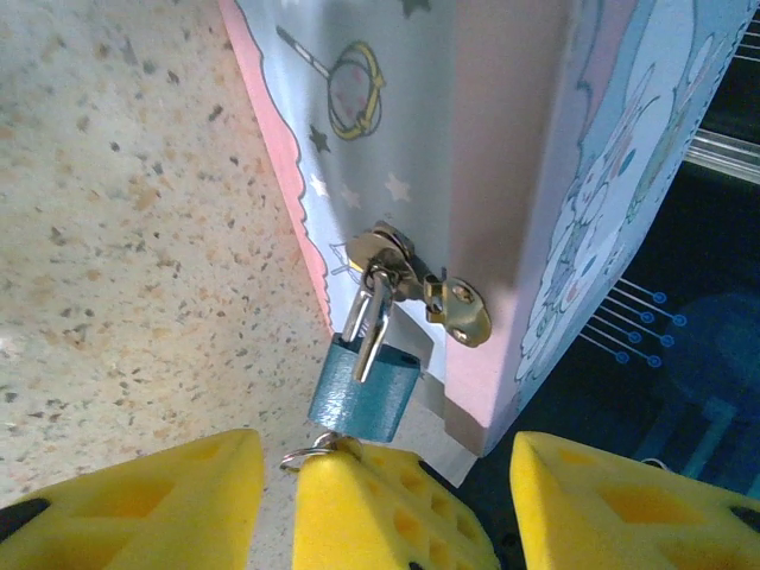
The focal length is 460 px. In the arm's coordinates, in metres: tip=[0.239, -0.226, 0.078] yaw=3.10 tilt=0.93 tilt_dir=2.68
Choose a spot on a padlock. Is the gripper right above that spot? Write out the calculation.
Padlock: at (362, 386)
Going straight down, the gripper lands at: (192, 297)
Offset right in the picture ≈ 0.015 m
Offset up in the picture ≈ -0.013 m
Picture right, in the arm's axes = (cos(yaw), sin(yaw)) = (cos(3.10), sin(3.10)) = (-0.999, 0.042)
Picture up, in the arm's axes = (-sin(yaw), cos(yaw)) = (-0.042, -0.999)
Move = offset right * picture right + offset up * picture up = 0.015 * (-0.999, 0.042) + (-0.013) * (-0.042, -0.999) = (-0.014, 0.014) m
New position = tip + move = (0.239, -0.226) + (-0.014, 0.014) = (0.225, -0.212) m
Distance to move = sqrt((-0.014)^2 + 0.014^2) = 0.01980 m
Lined up (within 0.02 m)? 0.01980 < 0.02, so yes
